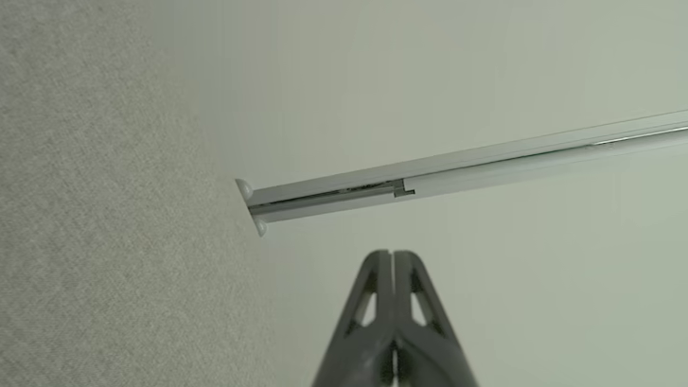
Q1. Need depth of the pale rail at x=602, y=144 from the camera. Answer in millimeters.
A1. 701 mm.

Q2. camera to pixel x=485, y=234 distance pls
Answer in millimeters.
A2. 789 mm.

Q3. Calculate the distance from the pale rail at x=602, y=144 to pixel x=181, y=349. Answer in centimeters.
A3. 69 cm.

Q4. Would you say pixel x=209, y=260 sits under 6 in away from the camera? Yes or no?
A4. No.

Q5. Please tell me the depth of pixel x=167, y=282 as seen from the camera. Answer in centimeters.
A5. 27 cm.

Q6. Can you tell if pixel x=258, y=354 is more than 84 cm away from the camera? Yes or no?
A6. No.

